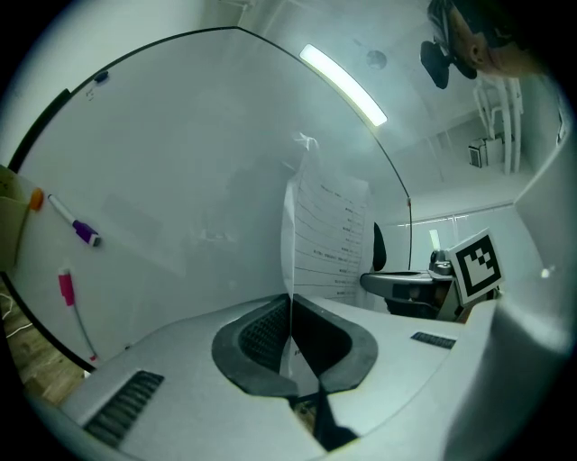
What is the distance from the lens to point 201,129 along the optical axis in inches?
5.60

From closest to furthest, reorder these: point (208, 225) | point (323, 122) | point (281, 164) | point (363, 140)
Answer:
point (208, 225)
point (281, 164)
point (323, 122)
point (363, 140)

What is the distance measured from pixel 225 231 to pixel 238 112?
193mm

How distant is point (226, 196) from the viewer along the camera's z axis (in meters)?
0.155

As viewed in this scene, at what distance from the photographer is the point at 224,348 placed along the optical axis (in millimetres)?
42

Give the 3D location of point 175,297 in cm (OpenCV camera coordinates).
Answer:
(-12.5, 7.6, 11.6)

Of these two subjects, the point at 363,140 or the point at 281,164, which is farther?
the point at 363,140

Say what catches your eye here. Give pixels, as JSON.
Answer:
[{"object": "purple-capped marker", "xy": [85, 233]}, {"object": "pink marker", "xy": [66, 289]}]

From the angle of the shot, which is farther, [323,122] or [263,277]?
[323,122]

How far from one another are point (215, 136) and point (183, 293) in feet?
0.663

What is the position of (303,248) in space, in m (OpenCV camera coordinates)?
(0.016, 0.021, 0.143)

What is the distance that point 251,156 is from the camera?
0.577 feet

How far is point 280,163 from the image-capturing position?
19.9 cm

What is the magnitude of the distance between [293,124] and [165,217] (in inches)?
10.29

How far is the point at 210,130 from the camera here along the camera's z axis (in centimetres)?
14.9

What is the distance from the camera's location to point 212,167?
0.148 m

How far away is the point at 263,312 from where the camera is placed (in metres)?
0.071

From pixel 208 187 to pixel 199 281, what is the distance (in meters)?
0.109
